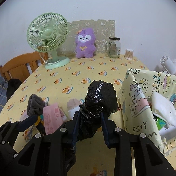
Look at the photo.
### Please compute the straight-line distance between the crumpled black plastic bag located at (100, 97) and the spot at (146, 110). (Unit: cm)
About 6.3cm, straight-line.

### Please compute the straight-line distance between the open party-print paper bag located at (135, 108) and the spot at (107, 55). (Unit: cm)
About 51.0cm, straight-line.

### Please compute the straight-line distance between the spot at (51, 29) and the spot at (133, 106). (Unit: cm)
About 42.3cm, straight-line.

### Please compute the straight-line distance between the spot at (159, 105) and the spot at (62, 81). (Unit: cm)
About 32.6cm, straight-line.

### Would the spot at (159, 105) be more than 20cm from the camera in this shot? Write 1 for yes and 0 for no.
0

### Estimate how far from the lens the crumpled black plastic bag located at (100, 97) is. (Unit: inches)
Approximately 4.4in.

